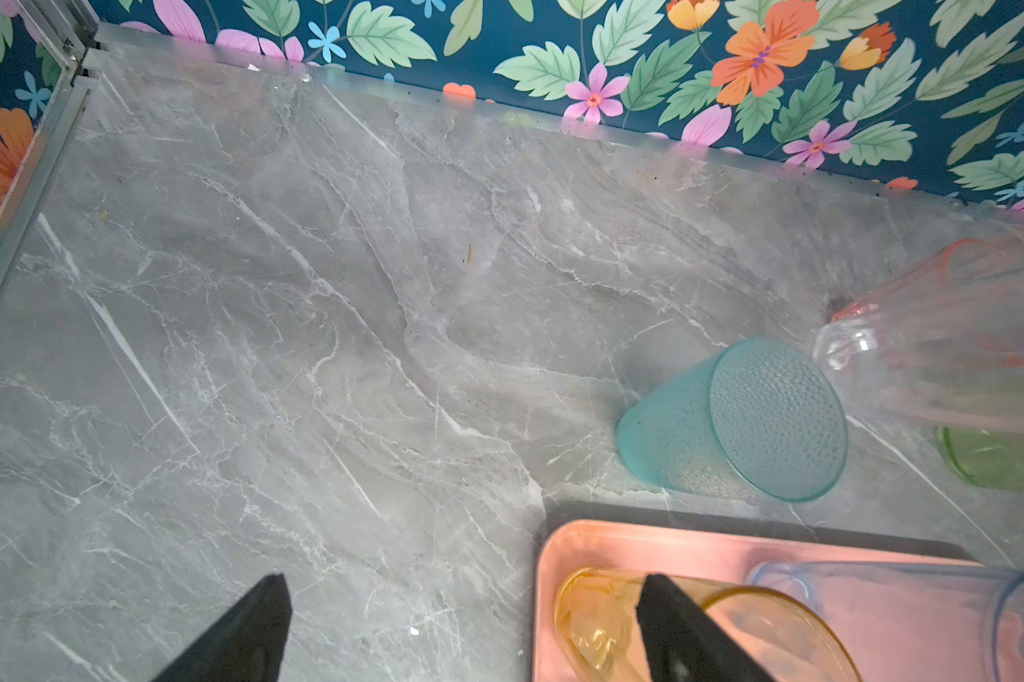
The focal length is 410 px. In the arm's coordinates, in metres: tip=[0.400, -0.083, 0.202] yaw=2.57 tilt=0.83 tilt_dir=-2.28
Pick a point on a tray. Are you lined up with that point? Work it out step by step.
Tray: at (688, 553)
Where the gripper would land if lowered vertically: (422, 554)
Offset right in the image: about 0.191 m
Offset up in the image: about -0.003 m
Image right, in the arm's axes = (cos(yaw), sin(yaw)) = (cos(2.57), sin(2.57)) = (-0.841, 0.541)
Image up, in the arm's axes = (-sin(yaw), cos(yaw)) = (-0.541, -0.841)
Move = offset right * image right + offset up * image up = 0.191 * (-0.841, 0.541) + (-0.003) * (-0.541, -0.841) = (-0.159, 0.106) m
Goal = tip + move = (0.400, -0.083) + (-0.159, 0.106) = (0.241, 0.023) m
Length of the move = sqrt((-0.159)^2 + 0.106^2) = 0.191 m
Lined up (within 0.02 m)? 0.191 >= 0.02, so no
